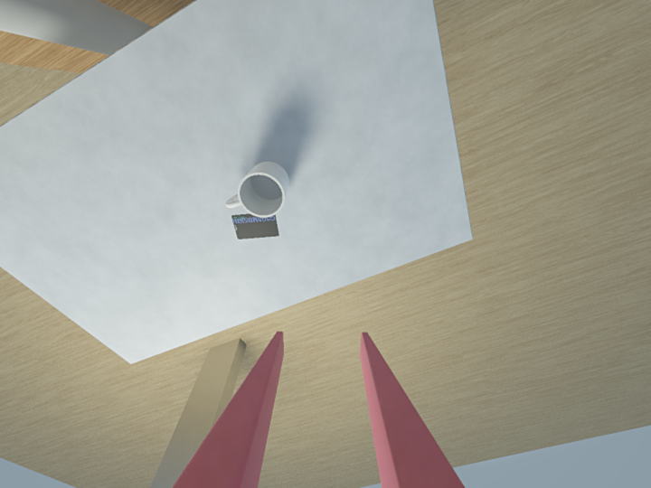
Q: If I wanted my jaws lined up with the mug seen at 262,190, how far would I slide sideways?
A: left 11.3 cm
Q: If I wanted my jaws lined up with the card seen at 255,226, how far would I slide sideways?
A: left 13.7 cm
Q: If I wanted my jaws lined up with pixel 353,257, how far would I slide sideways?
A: right 6.2 cm
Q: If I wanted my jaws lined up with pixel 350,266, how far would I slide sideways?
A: right 5.8 cm
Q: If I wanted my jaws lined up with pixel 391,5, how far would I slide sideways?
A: right 9.4 cm
